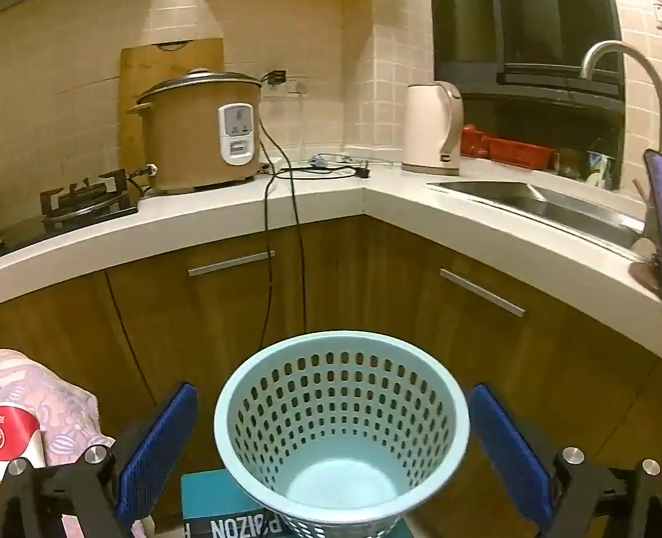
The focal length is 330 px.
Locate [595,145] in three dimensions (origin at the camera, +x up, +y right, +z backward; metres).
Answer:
(0.358, 0.714, -0.633)

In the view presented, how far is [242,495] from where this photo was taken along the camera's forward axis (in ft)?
1.423

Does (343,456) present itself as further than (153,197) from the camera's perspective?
No

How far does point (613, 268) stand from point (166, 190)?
72.1cm

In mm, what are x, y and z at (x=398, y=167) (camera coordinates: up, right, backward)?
(283, 185, -873)

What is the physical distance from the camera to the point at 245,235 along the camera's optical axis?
0.494 m

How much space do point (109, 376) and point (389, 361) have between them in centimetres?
46.2

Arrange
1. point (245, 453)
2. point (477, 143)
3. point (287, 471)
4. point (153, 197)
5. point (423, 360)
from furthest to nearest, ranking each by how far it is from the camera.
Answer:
1. point (477, 143)
2. point (153, 197)
3. point (287, 471)
4. point (423, 360)
5. point (245, 453)

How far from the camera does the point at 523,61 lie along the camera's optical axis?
756 mm

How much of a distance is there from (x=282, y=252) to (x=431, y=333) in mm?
279

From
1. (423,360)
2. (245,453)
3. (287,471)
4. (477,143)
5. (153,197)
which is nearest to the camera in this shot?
(245,453)

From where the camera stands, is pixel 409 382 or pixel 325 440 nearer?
pixel 409 382

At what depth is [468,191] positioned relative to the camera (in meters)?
0.571

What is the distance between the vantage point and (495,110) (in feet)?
2.953

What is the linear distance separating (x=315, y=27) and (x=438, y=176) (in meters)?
0.739

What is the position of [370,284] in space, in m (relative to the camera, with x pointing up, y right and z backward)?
(-0.030, 0.078, -0.646)

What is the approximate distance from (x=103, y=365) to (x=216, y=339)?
21.1 cm

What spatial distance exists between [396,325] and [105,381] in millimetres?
540

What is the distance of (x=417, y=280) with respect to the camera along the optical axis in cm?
52.3

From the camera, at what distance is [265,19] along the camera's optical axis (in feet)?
2.766

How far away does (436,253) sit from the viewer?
0.467 meters

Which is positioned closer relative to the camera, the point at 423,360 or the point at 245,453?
the point at 245,453

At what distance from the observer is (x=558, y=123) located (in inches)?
28.41
